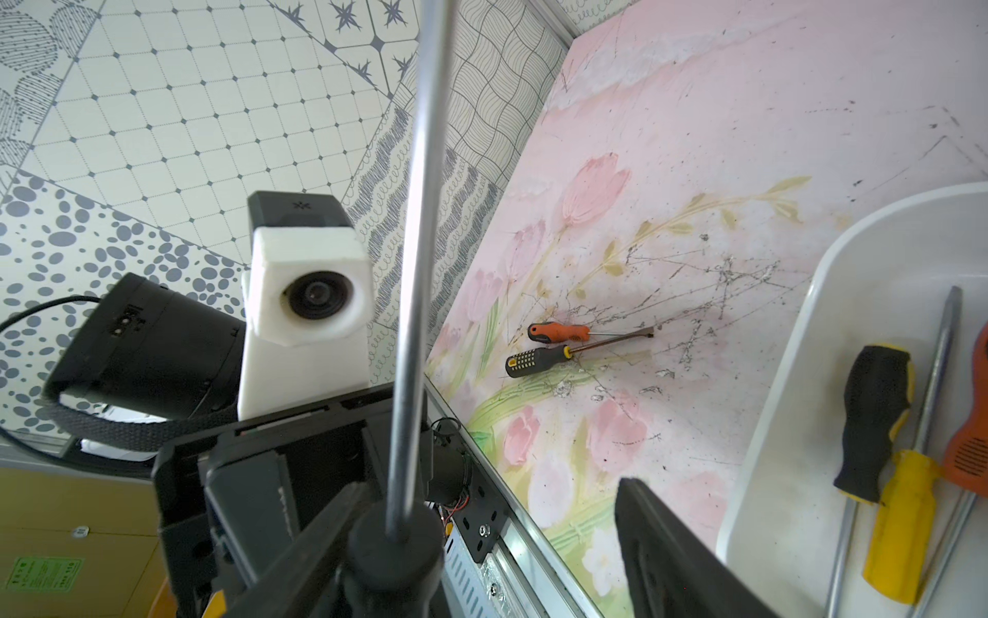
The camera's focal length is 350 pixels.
In this frame rotated by 180 degrees, is the orange-handled screwdriver at (x=543, y=331) to the left or right of the yellow screwdriver at (x=893, y=529)?
Answer: right
Suppose you skip the orange-handled screwdriver at (x=543, y=331) except when it is farther from the camera than the yellow screwdriver at (x=893, y=529). Do you skip the orange-handled screwdriver at (x=543, y=331)?
Answer: no
Would a depth camera at this viewpoint give the orange-handled screwdriver at (x=543, y=331) a greater depth reading than the yellow screwdriver at (x=893, y=529)?
Answer: yes
Measured horizontally, which is nearer the left border of the photo: the orange-handled screwdriver at (x=543, y=331) or the yellow screwdriver at (x=893, y=529)?
Answer: the orange-handled screwdriver
Working up from the photo's lower edge, would the yellow screwdriver at (x=893, y=529) be met later than the orange-handled screwdriver at (x=543, y=331)?
Answer: no
